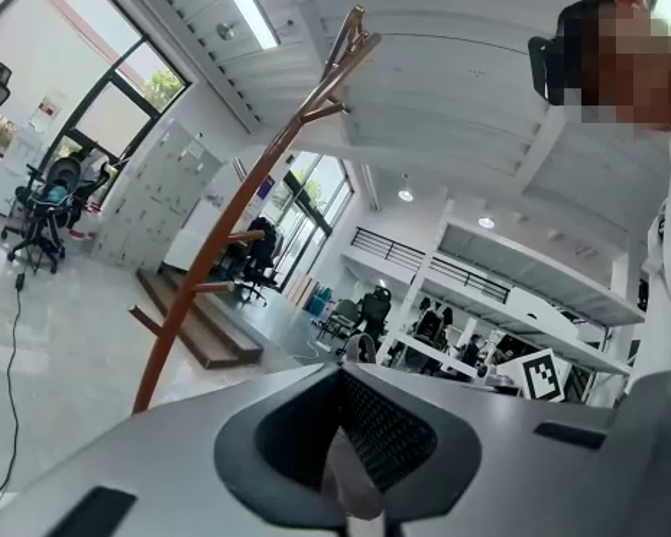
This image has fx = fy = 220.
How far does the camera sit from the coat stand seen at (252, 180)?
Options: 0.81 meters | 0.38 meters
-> 0.38 meters
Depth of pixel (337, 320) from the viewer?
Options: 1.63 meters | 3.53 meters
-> 3.53 meters
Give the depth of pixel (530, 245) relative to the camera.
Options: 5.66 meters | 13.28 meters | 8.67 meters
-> 5.66 meters
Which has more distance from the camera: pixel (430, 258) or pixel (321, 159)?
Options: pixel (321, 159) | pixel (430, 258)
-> pixel (321, 159)
